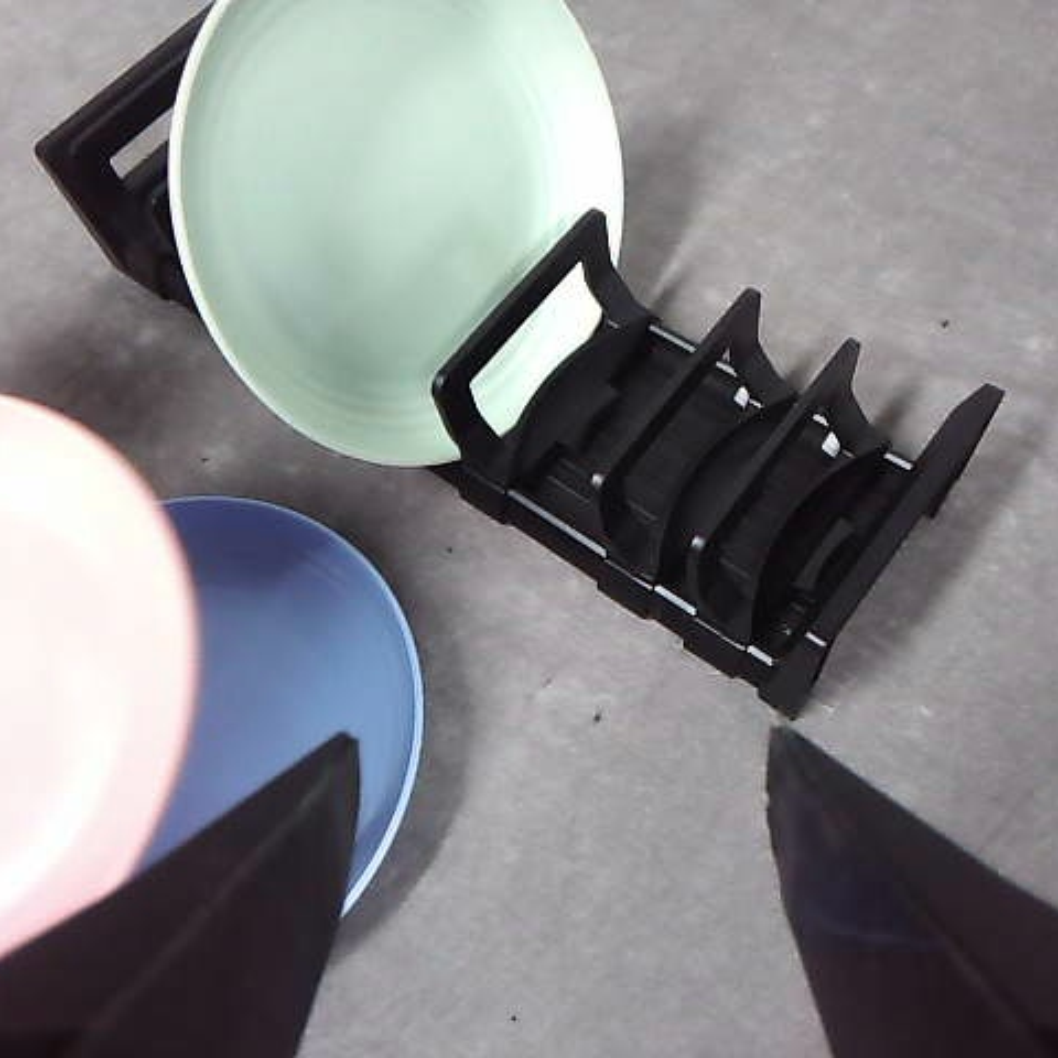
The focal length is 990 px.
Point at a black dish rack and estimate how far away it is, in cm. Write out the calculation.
Position in the image: (739, 505)
Edges: (509, 294), (893, 553)
Size in the image = √((893 − 509)² + (553 − 294)²) = 463 px
Physical size ≈ 17.1 cm
Distance from the camera = focal length × physical size ÷ size in the image = 990 × 17.1 ÷ 463 = 36.6 cm
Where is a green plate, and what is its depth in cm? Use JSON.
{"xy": [380, 159], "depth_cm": 38.9}
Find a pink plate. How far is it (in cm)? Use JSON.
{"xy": [18, 627], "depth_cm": 32.1}
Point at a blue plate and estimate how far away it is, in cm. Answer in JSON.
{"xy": [307, 640], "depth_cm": 39.9}
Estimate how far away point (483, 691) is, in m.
0.394
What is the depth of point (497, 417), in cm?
43.0
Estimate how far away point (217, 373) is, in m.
0.474
